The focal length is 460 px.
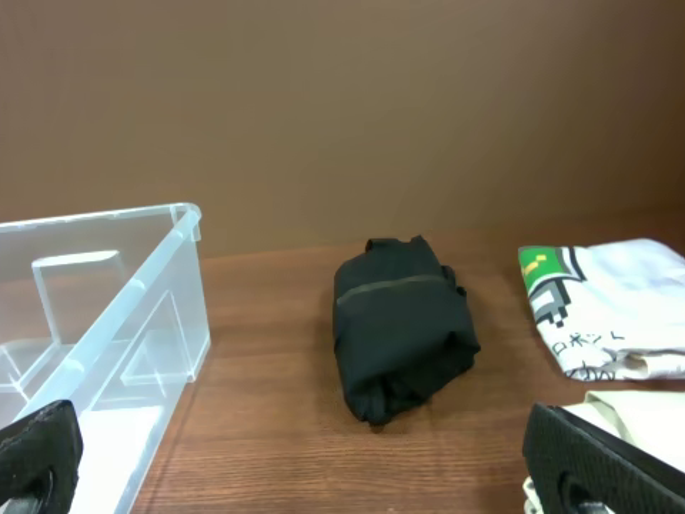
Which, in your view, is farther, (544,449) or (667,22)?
(667,22)

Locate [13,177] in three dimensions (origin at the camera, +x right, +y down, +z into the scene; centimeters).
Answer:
(-43.3, -10.4, 57.8)

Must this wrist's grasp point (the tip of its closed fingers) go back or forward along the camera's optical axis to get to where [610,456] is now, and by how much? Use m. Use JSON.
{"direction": "back", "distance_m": 0.021}

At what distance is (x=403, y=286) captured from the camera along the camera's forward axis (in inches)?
15.75

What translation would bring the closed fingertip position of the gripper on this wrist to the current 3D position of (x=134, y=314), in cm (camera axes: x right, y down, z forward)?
(-12.1, 0.1, 18.2)

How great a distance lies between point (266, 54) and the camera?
20.52 inches

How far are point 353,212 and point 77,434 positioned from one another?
540mm

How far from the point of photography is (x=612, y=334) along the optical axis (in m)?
0.363

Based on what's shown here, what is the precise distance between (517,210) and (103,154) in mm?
542

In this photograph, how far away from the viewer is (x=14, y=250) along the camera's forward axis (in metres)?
0.429

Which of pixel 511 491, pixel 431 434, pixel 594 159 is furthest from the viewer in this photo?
pixel 594 159

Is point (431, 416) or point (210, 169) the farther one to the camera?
point (210, 169)

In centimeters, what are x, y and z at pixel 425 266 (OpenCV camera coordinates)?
(7.8, 0.9, 44.1)

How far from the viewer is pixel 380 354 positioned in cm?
32.2

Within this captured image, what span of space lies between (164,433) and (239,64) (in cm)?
39.9

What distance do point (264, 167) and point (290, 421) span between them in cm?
34.1

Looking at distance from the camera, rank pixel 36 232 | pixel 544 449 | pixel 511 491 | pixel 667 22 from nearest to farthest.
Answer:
pixel 544 449, pixel 511 491, pixel 36 232, pixel 667 22

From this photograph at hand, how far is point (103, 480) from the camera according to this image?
308 millimetres

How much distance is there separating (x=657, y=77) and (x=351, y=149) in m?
0.361

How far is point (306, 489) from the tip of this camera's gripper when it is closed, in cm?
23.0

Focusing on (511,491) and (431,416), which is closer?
(511,491)

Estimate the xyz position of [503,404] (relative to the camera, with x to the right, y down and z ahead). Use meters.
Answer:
(0.116, 0.108, 0.345)

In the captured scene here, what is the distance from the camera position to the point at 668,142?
591 millimetres

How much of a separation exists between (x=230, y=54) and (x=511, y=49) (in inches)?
12.54

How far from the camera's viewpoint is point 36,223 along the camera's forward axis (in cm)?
42.0

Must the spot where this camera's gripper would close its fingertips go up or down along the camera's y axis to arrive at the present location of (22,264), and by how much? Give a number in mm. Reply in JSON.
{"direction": "up", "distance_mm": 27}

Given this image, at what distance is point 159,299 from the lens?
326 mm
